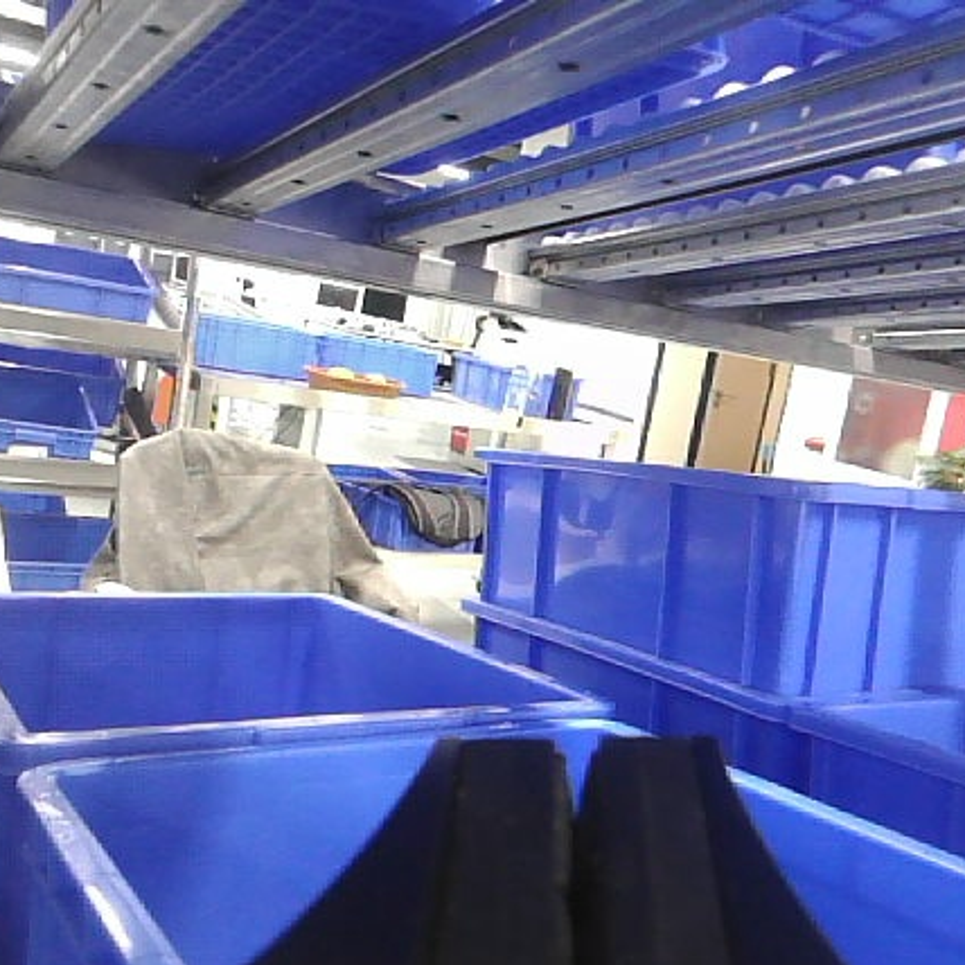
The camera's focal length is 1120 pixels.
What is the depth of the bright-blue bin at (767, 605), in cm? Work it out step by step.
True size ≈ 15.1 cm
Endpoints: (760, 689), (779, 478)
Size in pixels = √((779 − 760)² + (689 − 478)²) = 212 px
Distance from the camera = focal length × true size / size in pixels = 1120 × 15.1 / 212 = 79.8 cm
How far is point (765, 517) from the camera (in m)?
0.794
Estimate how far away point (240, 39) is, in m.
0.573
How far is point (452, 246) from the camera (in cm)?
101.5
